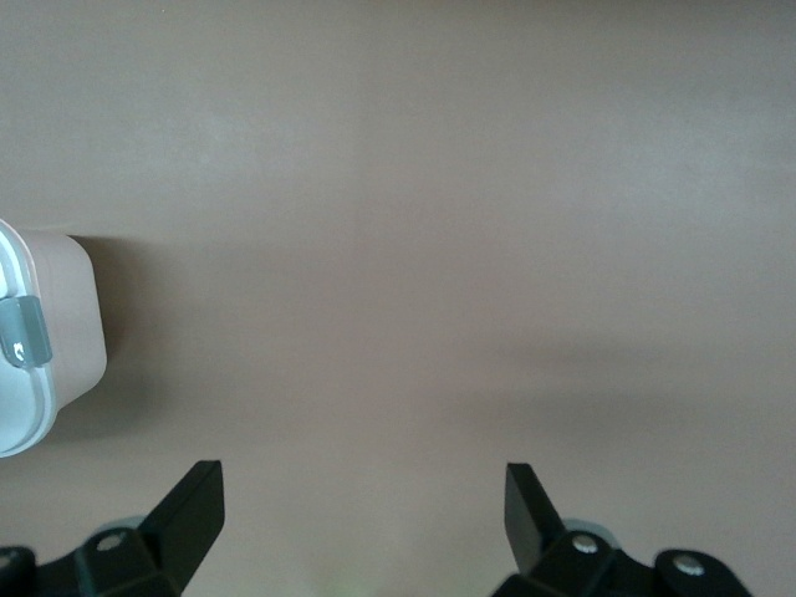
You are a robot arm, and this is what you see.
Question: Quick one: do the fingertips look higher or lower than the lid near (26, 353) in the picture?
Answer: The fingertips are lower in the picture.

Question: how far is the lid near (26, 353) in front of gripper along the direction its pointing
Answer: The lid near (26, 353) is 27.0 cm ahead.

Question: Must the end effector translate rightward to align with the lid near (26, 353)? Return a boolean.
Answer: False

